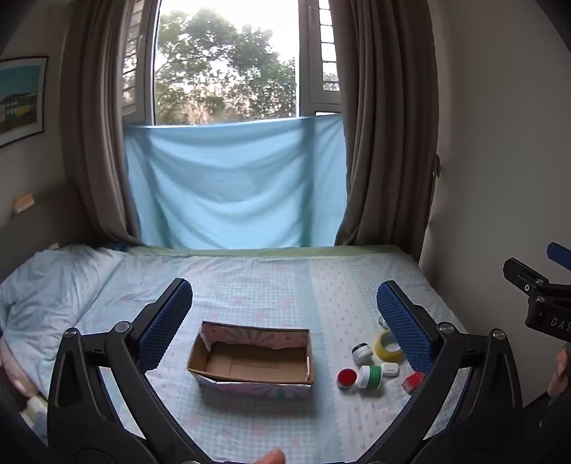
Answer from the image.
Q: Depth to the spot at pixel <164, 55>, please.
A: 858 mm.
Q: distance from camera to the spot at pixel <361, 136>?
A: 858 mm.
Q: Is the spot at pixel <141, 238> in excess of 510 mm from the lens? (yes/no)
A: Yes.
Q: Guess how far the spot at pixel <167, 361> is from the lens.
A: 501 mm.
